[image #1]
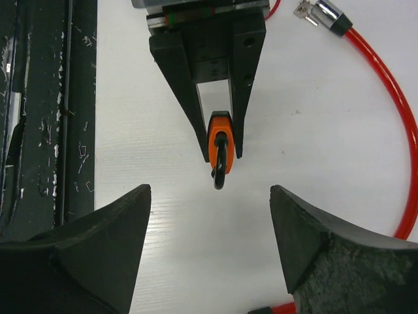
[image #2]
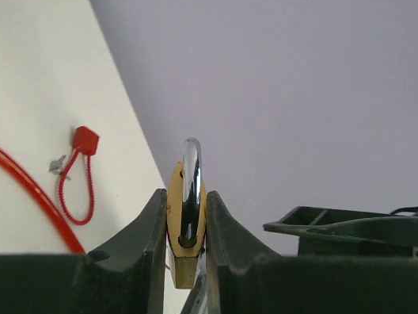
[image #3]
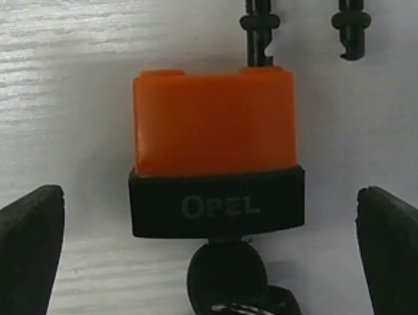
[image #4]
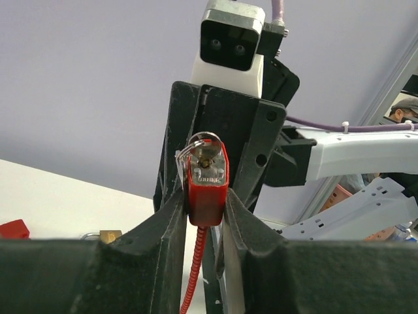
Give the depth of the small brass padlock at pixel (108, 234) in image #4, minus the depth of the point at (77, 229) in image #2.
96 mm

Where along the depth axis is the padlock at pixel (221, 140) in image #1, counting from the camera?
190 mm

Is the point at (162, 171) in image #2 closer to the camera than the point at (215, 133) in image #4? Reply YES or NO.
NO

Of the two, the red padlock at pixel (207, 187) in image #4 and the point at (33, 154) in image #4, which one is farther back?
The point at (33, 154) in image #4

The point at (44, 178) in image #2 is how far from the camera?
350 mm

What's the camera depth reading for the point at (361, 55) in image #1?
372 mm

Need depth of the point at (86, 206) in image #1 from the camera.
315 mm

